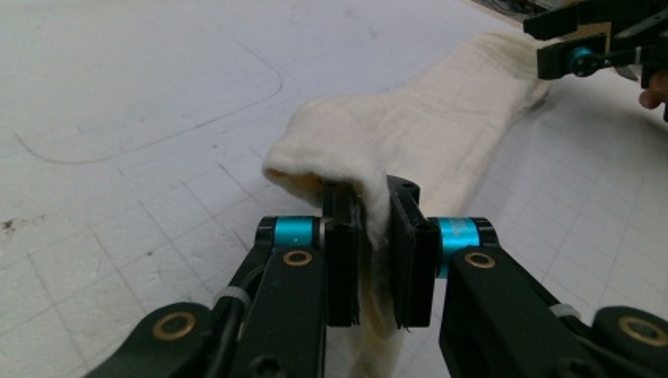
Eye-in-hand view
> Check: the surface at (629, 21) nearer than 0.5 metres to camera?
yep
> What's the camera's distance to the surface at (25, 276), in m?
0.118 metres
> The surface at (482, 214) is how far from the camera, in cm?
18.1 centimetres
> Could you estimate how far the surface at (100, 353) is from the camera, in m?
0.107 metres
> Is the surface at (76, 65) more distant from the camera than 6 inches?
yep
